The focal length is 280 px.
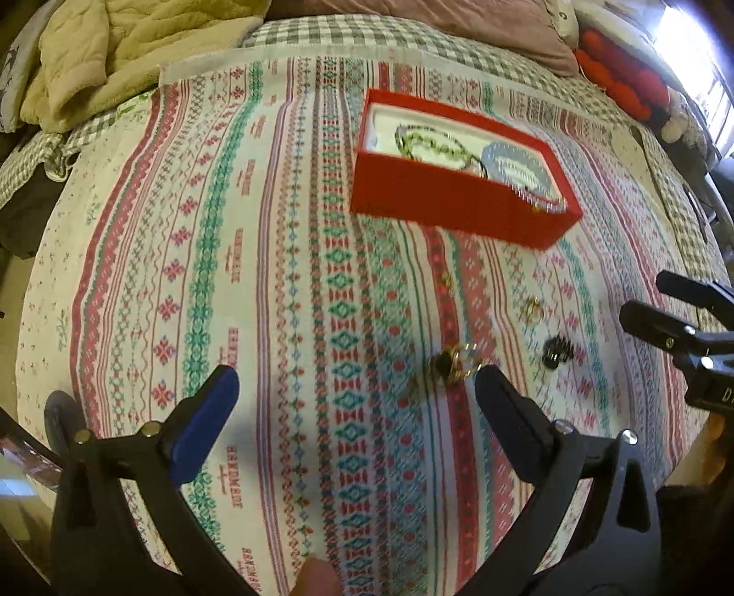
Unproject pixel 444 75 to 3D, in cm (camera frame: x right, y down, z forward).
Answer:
(11.5, -27.6, 27.6)

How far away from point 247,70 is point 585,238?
42.5cm

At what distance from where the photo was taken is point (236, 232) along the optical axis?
7.10 inches

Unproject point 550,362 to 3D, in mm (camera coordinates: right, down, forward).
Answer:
(140, 53, 162)

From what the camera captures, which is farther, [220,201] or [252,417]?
[220,201]

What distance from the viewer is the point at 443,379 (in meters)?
0.15

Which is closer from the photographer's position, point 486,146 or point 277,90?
point 486,146

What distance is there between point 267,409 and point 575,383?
0.22 m

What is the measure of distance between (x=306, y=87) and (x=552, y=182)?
28.2 cm

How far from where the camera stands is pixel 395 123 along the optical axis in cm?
19.4

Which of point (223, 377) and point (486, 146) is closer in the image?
point (223, 377)

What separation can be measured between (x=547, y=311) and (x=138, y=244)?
0.33 metres

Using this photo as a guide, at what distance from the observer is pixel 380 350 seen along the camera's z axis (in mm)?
160

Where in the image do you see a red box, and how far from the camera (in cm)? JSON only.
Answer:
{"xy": [441, 202], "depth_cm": 17.5}

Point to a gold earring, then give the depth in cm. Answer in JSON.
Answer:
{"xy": [532, 310], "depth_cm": 18.1}

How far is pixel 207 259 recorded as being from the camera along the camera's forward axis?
0.17 m

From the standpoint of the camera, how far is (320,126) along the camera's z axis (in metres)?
0.23

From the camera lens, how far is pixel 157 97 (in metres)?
0.24

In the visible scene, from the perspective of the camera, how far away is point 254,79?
0.26m
